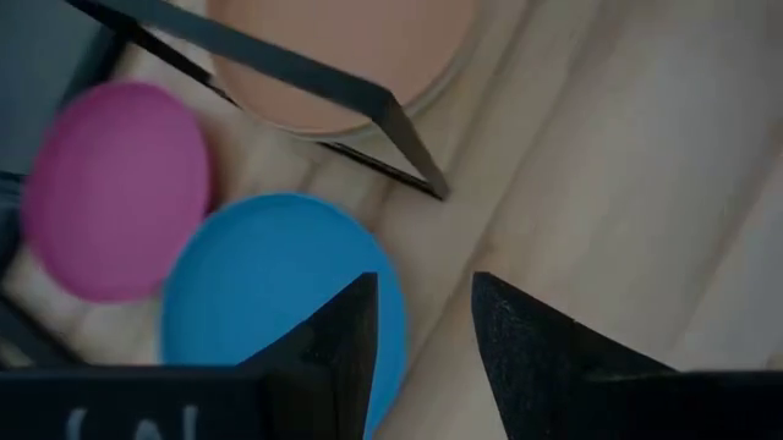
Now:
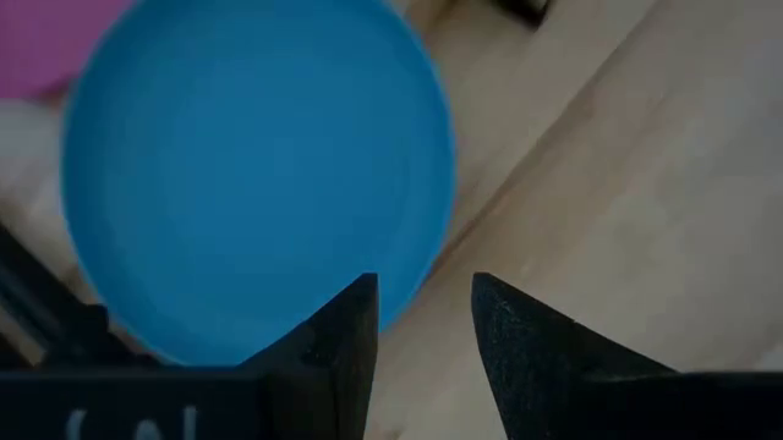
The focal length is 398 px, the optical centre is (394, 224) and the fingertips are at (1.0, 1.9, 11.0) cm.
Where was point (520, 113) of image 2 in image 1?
[446, 255]
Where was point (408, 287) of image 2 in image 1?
[391, 387]
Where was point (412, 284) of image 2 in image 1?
[393, 385]
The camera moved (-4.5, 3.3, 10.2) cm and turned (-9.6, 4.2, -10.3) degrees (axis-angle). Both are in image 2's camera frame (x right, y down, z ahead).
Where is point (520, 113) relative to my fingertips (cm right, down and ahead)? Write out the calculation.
In image 1: (446, 255)
Lens distortion: small
Without the rotation = (446, 255) rotated by (9.6, -4.2, 10.3) degrees = (416, 195)
Disparity in x = 416 − 520 = -104 px
Pixels from centre = 416 − 394 = 22 px
Depth = (focal length × move right − pixels from centre × move ahead) ÷ disparity = (398 × (-4.5) − 22 × 10.2) ÷ (-104) = (-1791 − 224.4) ÷ (-104) = -2015.4 ÷ (-104) = 19.4 cm
Right of the camera = (x − centre x) × depth ÷ focal length = (520 − 394) × 19.4 ÷ 398 = 6.1 cm
Down from the camera = (y − centre y) × depth ÷ focal length = (113 − 224) × 19.4 ÷ 398 = -5.4 cm
Offset = (right, down, depth) − fingertips = (6.1, -5.4, 19.4) − (1.0, 1.9, 11.0) = (5.1, -7.3, 8.4) cm
Between the fingers? no
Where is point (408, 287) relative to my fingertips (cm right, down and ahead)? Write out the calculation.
In image 1: (391, 387)
Lens distortion: small
Without the rotation = (391, 387) rotated by (9.6, -4.2, 10.3) degrees = (341, 309)
Disparity in x = 341 − 408 = -67 px
Pixels from centre = 341 − 394 = -53 px
Depth = (focal length × move right − pixels from centre × move ahead) ÷ disparity = (398 × (-4.5) − (-53) × 10.2) ÷ (-67) = (-1791 − (-540.6)) ÷ (-67) = -1250.4 ÷ (-67) = 18.7 cm
Right of the camera = (x − centre x) × depth ÷ focal length = (408 − 394) × 18.7 ÷ 398 = 0.7 cm
Down from the camera = (y − centre y) × depth ÷ focal length = (287 − 224) × 18.7 ÷ 398 = 3.0 cm
Offset = (right, down, depth) − fingertips = (0.7, 3.0, 18.7) − (1.0, 1.9, 11.0) = (-0.3, 1.1, 7.7) cm
Between the fingers? no
